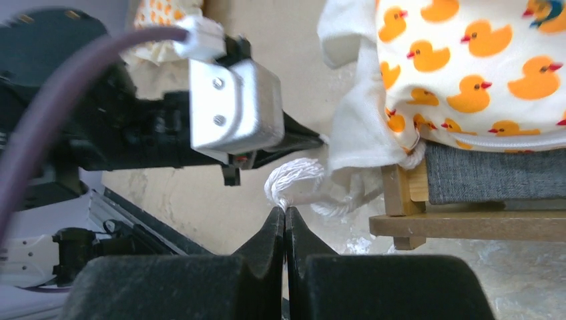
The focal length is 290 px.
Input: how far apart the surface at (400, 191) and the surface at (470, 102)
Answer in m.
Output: 0.058
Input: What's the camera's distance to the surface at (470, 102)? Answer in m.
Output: 0.118
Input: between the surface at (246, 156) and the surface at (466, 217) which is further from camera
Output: surface at (246, 156)
